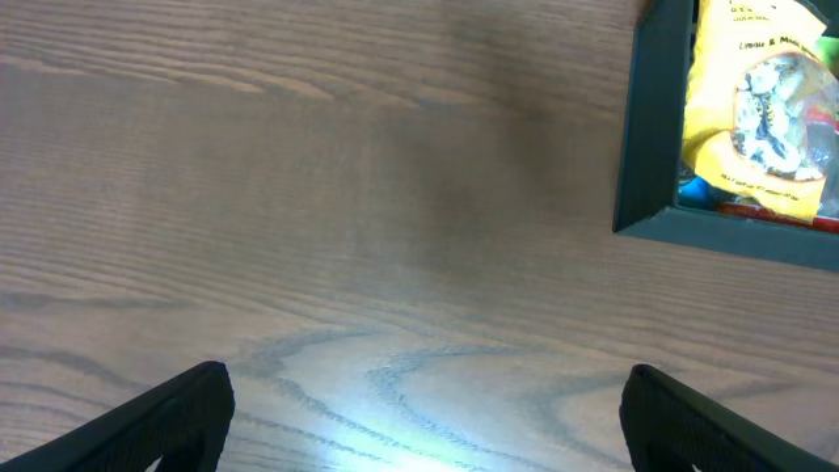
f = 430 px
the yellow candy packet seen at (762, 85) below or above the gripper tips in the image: Above.
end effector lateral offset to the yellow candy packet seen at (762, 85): Right 21.1 cm.
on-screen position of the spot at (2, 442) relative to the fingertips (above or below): Below.
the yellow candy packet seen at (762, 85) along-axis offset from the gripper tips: 20.6 cm.
